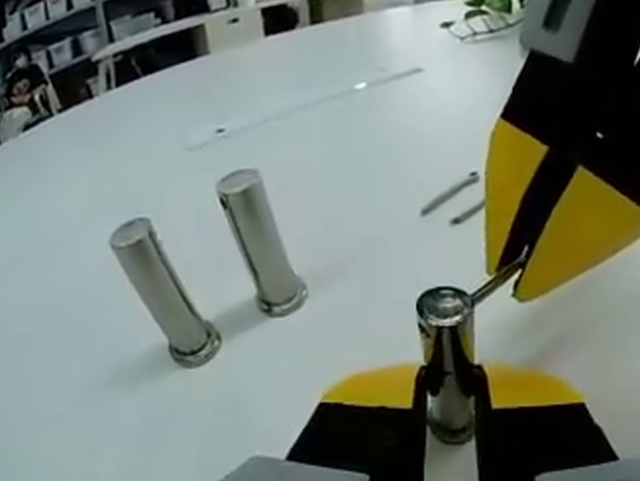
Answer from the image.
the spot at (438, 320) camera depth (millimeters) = 94
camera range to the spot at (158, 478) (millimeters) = 136
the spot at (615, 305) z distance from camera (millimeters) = 144
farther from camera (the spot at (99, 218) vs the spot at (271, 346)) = spot at (99, 218)
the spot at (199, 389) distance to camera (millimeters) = 168
